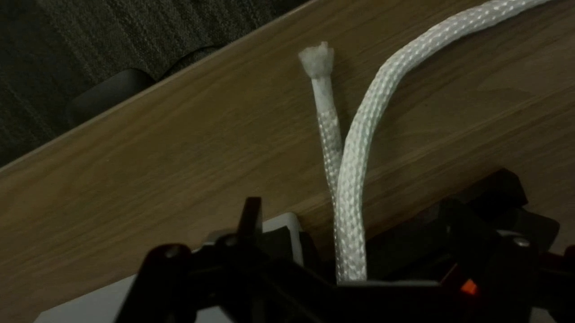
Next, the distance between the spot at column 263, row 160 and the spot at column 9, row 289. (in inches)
9.0

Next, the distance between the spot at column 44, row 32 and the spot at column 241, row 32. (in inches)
18.3

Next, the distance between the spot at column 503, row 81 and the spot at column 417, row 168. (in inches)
3.1

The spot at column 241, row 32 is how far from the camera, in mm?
800

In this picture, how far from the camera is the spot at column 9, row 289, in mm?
259

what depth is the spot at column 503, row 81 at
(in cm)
21.8

